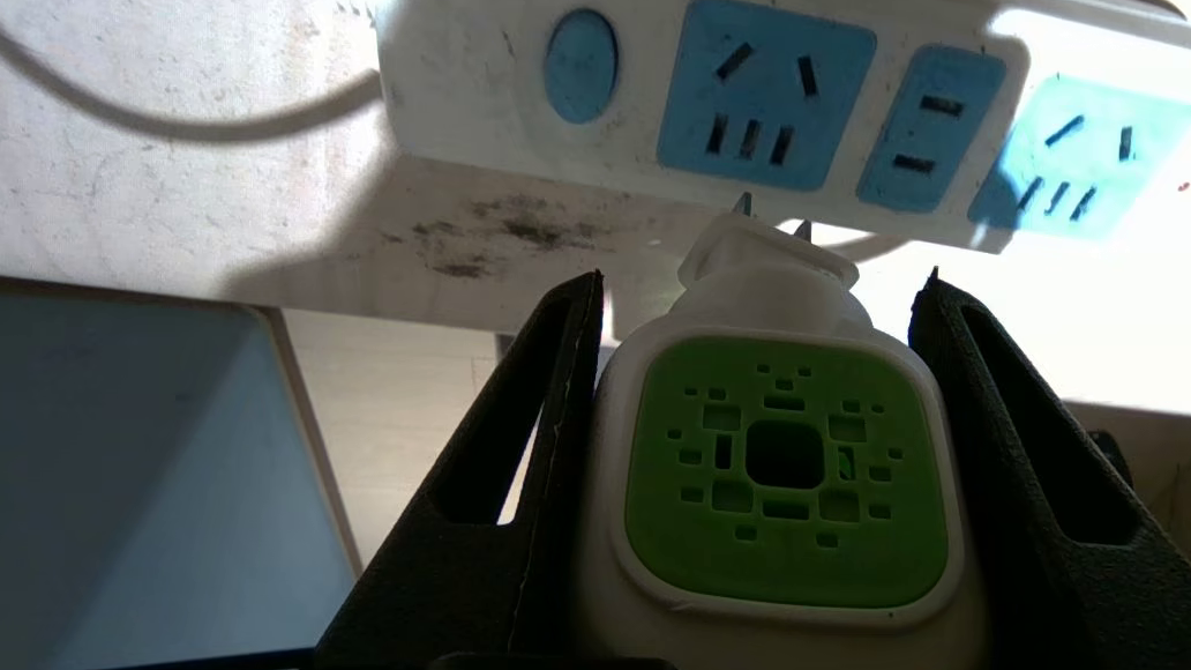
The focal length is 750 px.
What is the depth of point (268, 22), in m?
0.162
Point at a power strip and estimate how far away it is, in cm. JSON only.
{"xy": [695, 53], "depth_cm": 14.7}
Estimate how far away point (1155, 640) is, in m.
0.068
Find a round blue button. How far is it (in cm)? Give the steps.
Location: (582, 61)
Opposite edges: (581, 9), (581, 123)
Apparent size = 123 - 9 = 114 px
Real size ≈ 2.2 cm
Depth = focal length * real size / apparent size = 750 * 2.2 / 114 = 14.5 cm
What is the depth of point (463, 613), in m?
0.071
